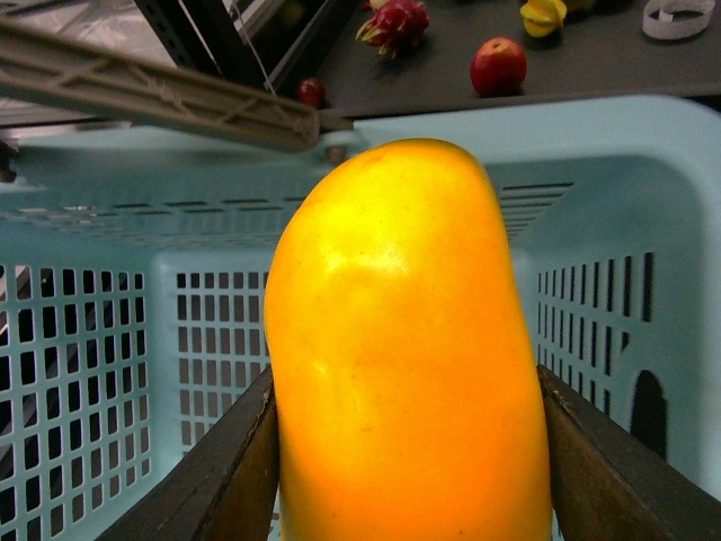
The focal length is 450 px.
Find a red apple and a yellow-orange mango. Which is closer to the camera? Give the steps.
Red apple: pixel (498, 67), depth: about 72.5 cm
Yellow-orange mango: pixel (406, 349), depth: about 7.3 cm
Compare the depths: 7.3 < 72.5
Closer: yellow-orange mango
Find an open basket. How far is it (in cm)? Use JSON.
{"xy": [114, 338], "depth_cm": 35.6}
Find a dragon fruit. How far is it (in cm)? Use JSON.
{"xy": [392, 26], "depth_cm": 85.9}
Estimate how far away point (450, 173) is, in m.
0.08
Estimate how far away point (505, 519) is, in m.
0.08
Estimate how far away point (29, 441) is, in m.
0.31
